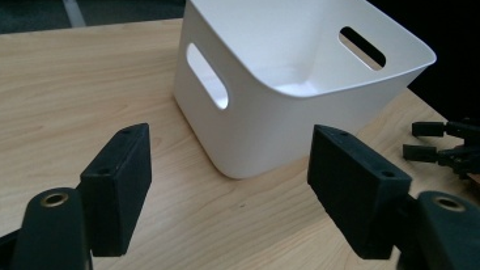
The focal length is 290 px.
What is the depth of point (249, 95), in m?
0.23
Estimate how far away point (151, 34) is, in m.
0.47
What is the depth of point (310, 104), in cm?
23.0
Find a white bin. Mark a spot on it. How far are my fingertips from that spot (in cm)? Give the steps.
Where the fingertips would meet: pixel (227, 147), depth ~ 11.4 cm
White bin: pixel (293, 79), depth ~ 47.5 cm
Ahead = object depth - fingertip depth = 47.5 - 11.4 = 36.1 cm
Right of the fingertips ~ 14.2 cm
Down from the fingertips ~ -9.0 cm
Total distance = sqrt(ahead**2 + right**2 + down**2) = sqrt(36.1**2 + 14.2**2 + (-9.0)**2) = 39.8 cm
